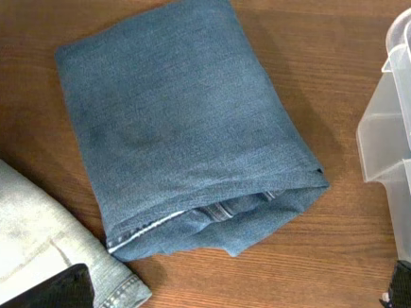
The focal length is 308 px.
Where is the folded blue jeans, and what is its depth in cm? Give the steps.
Position in the image: (177, 123)
Opposite edges: (87, 171), (280, 101)
Size in pixels = sqrt((280 - 87)^2 + (171 - 101)^2) = 205 px
Actual size ≈ 18.4 cm
Depth = focal length * actual size / size in pixels = 308 * 18.4 / 205 = 27.6 cm
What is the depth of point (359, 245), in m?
0.289
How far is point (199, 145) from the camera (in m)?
0.263
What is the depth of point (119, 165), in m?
0.260
